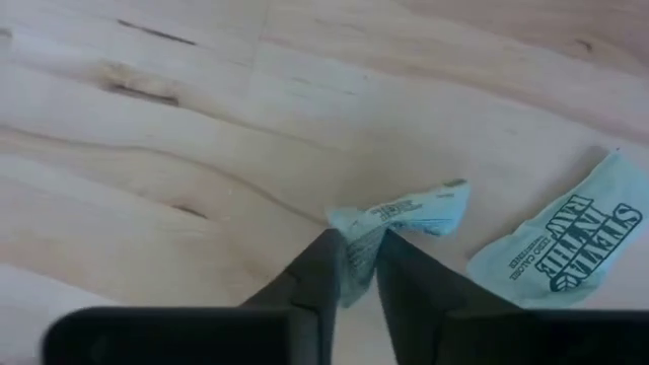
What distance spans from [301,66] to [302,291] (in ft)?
0.243

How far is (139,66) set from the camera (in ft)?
0.369

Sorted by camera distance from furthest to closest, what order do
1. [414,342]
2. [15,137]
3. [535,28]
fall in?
[15,137] > [535,28] > [414,342]

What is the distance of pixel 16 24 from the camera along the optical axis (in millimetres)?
114

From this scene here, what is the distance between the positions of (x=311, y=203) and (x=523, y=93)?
0.253ft

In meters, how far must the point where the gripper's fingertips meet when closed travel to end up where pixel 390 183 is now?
0.022

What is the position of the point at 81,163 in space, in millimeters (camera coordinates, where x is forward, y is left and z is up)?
(120, 90, 7)

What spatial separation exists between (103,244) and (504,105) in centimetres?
15.1

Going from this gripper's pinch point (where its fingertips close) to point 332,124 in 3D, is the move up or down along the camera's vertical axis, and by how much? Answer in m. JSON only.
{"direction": "up", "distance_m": 0.038}

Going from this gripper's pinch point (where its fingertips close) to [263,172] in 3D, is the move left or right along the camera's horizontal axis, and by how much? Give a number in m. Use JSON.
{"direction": "left", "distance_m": 0.032}

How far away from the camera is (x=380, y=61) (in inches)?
4.16

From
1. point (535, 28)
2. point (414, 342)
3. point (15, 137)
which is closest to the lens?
point (414, 342)

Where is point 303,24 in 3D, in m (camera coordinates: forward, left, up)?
(0.106, 0.007, 0.052)

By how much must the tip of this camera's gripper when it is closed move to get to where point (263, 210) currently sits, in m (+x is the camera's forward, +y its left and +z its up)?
(0.007, 0.033, 0.009)

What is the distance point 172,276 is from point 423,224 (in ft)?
0.307

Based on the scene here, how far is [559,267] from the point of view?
3.96 inches

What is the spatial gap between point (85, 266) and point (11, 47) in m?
0.083

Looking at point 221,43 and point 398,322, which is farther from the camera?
point 221,43

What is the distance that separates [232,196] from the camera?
11.7cm

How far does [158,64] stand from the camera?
11.2 centimetres

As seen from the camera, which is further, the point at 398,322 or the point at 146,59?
the point at 146,59

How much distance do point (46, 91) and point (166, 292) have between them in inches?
3.34

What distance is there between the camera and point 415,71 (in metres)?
0.105

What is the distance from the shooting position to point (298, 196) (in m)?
0.115

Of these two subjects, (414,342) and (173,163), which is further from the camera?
(173,163)

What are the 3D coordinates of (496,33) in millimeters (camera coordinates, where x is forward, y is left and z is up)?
(101, -53, 47)

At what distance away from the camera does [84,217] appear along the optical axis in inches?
4.84
